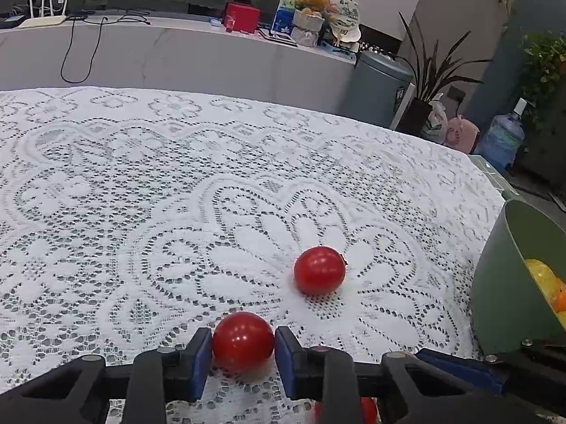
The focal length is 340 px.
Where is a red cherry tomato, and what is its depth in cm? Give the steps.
Position in the image: (243, 348)
Endpoints: (243, 312), (243, 373)
Apparent size = 373 - 312 = 61 px
True size ~ 2.8 cm
Depth = focal length * true size / apparent size = 340 * 2.8 / 61 = 15.6 cm
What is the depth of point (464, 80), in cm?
132.5
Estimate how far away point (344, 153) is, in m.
0.365
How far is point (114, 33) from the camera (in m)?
1.069
